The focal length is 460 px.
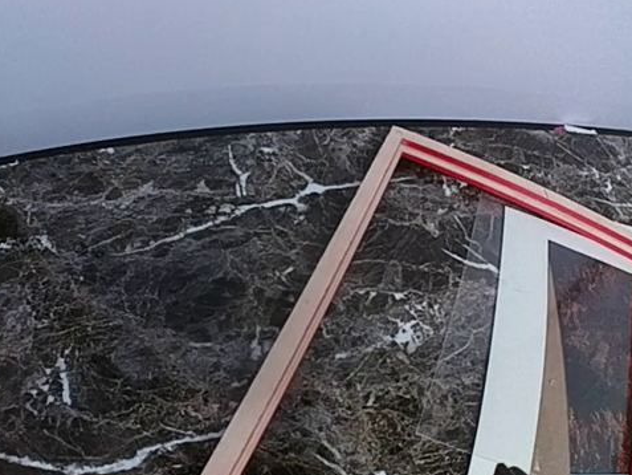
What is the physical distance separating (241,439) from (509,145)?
17.35 inches

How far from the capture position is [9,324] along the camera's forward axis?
0.308 m

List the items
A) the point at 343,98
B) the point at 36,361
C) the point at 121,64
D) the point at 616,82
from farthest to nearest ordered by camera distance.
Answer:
the point at 616,82 → the point at 343,98 → the point at 121,64 → the point at 36,361

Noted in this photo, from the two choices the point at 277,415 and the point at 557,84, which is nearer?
the point at 277,415

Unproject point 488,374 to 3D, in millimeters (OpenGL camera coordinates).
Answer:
(137, -106, -330)

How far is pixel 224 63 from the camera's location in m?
0.424

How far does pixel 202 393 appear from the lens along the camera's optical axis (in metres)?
0.301

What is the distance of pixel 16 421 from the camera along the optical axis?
0.264 meters

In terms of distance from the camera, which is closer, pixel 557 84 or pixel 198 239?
pixel 198 239

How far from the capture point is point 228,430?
10.62 inches

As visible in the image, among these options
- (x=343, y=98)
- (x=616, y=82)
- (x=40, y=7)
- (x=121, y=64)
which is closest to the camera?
(x=40, y=7)

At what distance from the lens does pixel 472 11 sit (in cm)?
42.3

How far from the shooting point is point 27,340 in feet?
0.993

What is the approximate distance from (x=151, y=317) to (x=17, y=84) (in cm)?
28.6

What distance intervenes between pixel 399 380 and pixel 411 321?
0.051 m

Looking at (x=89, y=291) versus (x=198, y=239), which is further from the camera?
(x=198, y=239)

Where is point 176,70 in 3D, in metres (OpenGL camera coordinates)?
(-0.137, 0.167, -0.420)

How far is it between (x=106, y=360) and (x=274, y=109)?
31.1cm

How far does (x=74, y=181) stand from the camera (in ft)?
1.325

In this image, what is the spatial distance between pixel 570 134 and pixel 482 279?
0.313 meters

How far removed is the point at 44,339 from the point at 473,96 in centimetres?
52.1

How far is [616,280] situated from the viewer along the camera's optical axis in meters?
0.401

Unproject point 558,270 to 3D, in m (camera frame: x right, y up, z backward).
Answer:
(0.236, -0.029, -0.400)
